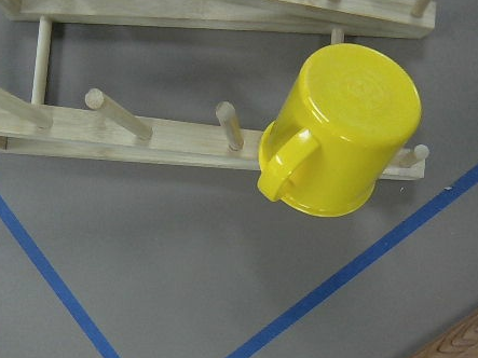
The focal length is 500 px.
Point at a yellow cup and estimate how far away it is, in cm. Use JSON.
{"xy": [341, 128], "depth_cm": 24.1}
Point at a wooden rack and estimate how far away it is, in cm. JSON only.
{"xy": [150, 133], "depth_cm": 29.9}
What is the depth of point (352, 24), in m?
0.34
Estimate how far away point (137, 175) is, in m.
0.37
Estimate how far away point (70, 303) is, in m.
0.37
